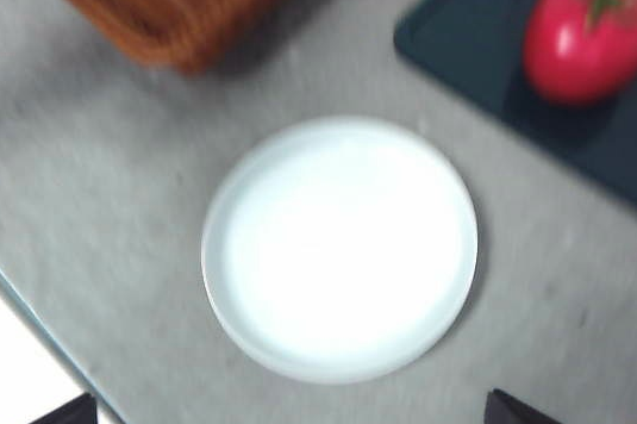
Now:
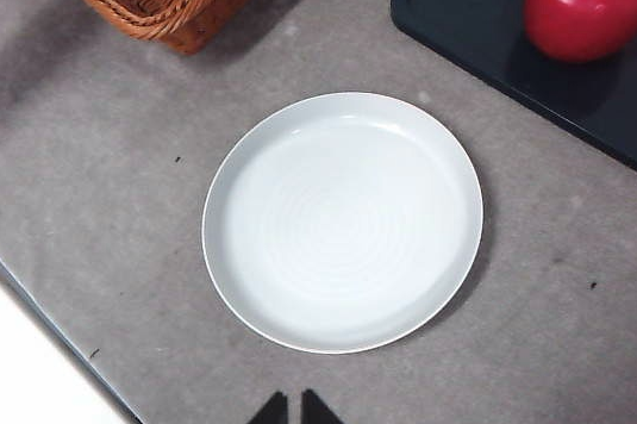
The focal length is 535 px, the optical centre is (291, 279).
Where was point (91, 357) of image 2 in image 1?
[90, 372]
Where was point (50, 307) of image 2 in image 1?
[51, 323]
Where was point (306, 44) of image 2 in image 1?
[309, 69]
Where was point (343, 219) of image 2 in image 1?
[341, 245]
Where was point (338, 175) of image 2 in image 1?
[337, 201]
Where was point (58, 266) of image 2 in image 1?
[60, 281]
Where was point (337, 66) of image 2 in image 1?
[339, 91]
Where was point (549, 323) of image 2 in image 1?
[539, 355]
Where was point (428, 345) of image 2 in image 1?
[421, 373]
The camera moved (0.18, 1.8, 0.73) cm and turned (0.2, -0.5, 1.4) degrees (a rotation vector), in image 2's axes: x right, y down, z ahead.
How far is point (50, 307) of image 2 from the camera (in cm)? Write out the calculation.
Match in image 1: (51, 323)
Lens distortion: small
With the camera's turn undone = (51, 323) rotated by (-0.2, 0.5, -1.4) degrees = (58, 330)
Parallax in y = 330 − 307 = 23 px
Pixels from centre = 330 − 279 = 51 px
Depth = (focal length × move down − pixels from centre × move ahead) / parallax = (535 × 1.8 − 51 × 0.73) / 23 = (963 − 37.23) / 23 = 925.77 / 23 = 40.3 cm
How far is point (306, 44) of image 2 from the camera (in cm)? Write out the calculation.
Match in image 1: (309, 69)
Lens distortion: small
With the camera's turn undone = (309, 69) rotated by (-0.2, 0.5, -1.4) degrees = (309, 71)
Parallax in y = 71 − 44 = 27 px
Pixels from centre = 71 − 279 = -208 px
Depth = (focal length × move down − pixels from centre × move ahead) / parallax = (535 × 1.8 − (-208) × 0.73) / 27 = (963 − (-151.84)) / 27 = 1114.84 / 27 = 41.3 cm
